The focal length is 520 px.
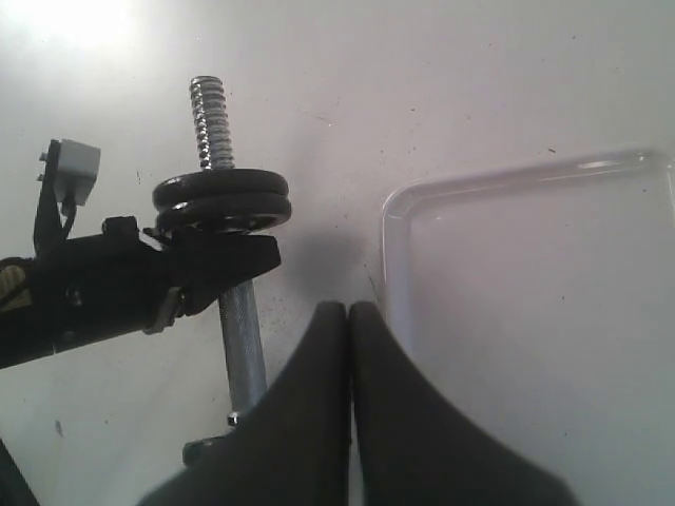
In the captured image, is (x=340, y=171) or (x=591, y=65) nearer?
(x=591, y=65)

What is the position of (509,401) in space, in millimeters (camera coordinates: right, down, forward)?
(108, 106, 325)

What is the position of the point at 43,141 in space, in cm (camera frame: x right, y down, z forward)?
(-33.2, -10.1, 59.6)

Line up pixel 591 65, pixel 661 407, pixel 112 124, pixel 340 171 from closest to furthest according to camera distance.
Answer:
pixel 661 407 < pixel 591 65 < pixel 340 171 < pixel 112 124

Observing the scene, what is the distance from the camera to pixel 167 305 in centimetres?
28.3

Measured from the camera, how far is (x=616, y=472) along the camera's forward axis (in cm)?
29.4

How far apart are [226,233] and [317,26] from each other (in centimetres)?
24.0

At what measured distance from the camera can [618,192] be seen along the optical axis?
1.062ft

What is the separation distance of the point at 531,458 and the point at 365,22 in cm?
34.4

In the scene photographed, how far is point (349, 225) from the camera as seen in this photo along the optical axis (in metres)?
0.398

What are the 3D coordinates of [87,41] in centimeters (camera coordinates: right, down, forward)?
(-28.7, -21.8, 60.5)

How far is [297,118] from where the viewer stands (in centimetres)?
44.3

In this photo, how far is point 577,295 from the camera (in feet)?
1.055

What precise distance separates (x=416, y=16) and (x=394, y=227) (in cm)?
17.3

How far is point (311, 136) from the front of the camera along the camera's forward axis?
432mm

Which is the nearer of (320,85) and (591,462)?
(591,462)

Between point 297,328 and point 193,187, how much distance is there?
161 mm

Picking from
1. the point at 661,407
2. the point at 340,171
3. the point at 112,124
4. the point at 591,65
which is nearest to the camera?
the point at 661,407

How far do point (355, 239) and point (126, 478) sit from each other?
279mm

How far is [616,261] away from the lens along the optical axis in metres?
0.317

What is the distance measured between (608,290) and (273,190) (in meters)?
0.209

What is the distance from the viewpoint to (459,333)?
1.134 ft

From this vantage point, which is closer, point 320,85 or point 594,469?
point 594,469
